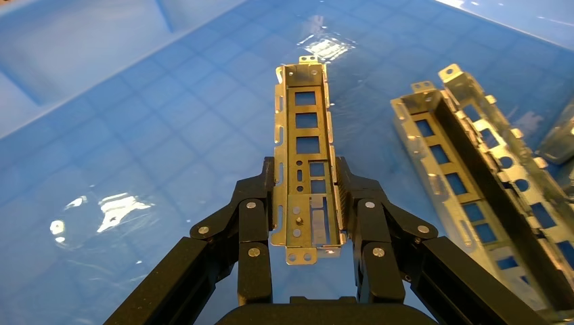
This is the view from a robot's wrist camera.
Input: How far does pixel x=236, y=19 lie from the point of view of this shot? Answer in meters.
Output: roughly 0.283 meters
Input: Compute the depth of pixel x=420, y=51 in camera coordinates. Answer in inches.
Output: roughly 9.4 inches
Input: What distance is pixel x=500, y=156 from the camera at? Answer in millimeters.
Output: roughly 155 millimeters
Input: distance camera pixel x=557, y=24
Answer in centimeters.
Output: roughly 22.4 centimeters
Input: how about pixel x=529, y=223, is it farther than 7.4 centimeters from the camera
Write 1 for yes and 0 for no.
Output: 1
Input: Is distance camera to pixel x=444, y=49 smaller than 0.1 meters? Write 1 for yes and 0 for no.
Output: 0
